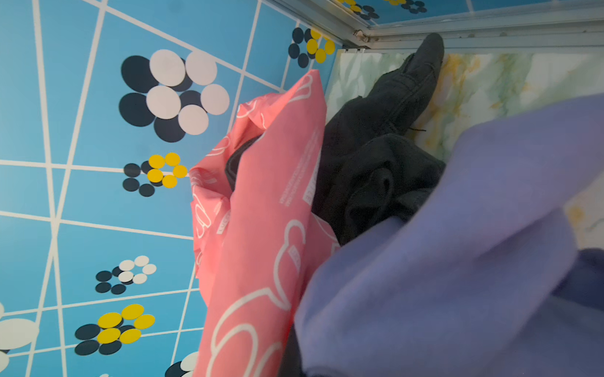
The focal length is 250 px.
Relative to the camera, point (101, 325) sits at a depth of 41.9 cm.
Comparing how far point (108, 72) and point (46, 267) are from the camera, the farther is point (46, 267).
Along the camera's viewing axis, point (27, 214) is 31.5 cm out.
